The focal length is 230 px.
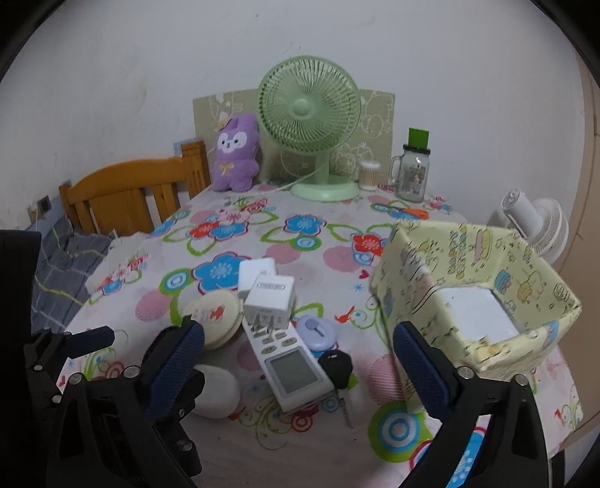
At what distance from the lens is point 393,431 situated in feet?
0.43

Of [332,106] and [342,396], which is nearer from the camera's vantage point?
[342,396]

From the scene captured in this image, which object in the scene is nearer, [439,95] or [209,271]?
[209,271]

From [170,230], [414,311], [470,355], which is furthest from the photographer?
[170,230]

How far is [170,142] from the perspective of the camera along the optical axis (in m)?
0.61

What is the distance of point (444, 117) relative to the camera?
48.8 cm

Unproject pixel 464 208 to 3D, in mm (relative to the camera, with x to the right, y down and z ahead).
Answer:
(574, -166, 637)

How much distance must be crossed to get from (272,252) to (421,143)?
43.0 cm

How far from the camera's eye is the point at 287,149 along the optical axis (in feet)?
1.50

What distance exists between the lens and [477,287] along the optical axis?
246 mm

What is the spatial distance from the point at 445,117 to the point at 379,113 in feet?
0.70

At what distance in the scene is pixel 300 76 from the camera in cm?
33.7

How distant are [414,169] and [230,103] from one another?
53.8 cm

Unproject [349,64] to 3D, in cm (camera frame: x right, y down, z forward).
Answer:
(13.9, -52.0, 45.3)

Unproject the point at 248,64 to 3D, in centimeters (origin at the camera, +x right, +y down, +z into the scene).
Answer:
(-14.1, -54.3, 47.1)

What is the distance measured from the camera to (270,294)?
20.4cm

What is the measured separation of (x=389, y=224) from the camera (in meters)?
0.41

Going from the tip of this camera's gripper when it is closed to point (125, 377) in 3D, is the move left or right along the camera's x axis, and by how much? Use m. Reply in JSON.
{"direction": "left", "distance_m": 0.064}

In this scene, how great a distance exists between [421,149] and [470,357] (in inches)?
20.06

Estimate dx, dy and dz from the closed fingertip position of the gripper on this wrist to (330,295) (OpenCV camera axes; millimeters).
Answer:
(37, 9, 138)

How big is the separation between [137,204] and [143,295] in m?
0.66

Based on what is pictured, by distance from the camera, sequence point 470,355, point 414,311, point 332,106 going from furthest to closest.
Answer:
point 332,106
point 414,311
point 470,355

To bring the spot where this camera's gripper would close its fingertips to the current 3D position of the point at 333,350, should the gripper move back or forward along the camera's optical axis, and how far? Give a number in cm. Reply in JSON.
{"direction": "forward", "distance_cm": 7.1}

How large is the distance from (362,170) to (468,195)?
41.2cm

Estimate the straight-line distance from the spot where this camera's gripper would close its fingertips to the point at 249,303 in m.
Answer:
0.08

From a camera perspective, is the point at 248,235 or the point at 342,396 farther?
the point at 248,235

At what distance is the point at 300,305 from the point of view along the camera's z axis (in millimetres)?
255
